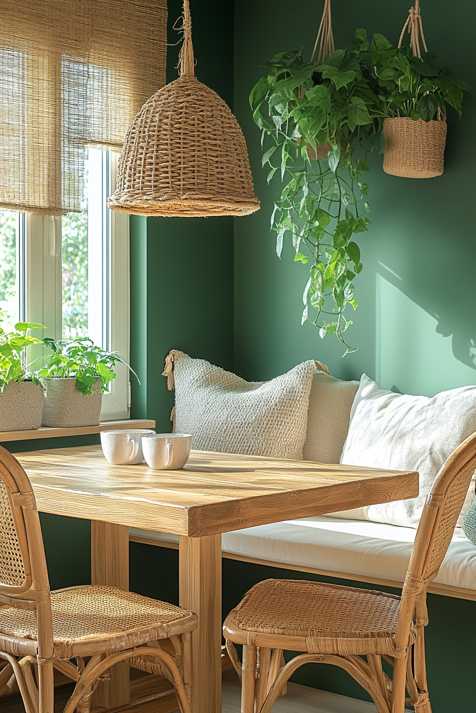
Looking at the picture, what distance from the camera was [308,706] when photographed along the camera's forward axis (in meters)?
2.80

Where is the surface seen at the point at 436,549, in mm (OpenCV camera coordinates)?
(434, 421, 1902)

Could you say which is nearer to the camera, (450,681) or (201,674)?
(201,674)

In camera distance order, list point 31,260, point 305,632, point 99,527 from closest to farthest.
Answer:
1. point 305,632
2. point 99,527
3. point 31,260

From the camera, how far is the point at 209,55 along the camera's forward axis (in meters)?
3.67

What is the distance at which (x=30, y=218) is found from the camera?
10.5 ft

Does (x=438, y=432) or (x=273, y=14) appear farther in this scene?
(x=273, y=14)

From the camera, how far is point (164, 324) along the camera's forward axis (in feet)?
11.7

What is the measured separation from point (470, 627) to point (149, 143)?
5.49ft

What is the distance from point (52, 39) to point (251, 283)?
1261mm

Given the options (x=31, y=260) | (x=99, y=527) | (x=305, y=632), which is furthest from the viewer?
(x=31, y=260)

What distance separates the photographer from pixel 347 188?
3377 mm

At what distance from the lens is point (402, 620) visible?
1854mm

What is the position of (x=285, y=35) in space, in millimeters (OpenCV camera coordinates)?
(195, -1322, 3586)

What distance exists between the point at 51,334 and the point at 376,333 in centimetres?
123

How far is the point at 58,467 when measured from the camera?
7.55 ft

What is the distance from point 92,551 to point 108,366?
94cm

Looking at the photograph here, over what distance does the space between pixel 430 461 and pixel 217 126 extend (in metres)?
1.28

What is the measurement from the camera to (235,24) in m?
3.78

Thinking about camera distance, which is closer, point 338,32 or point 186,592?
point 186,592

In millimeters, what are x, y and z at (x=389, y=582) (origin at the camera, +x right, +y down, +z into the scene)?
(434, 648, 2496)

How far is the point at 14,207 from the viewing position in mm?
3062

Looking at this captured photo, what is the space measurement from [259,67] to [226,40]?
20cm
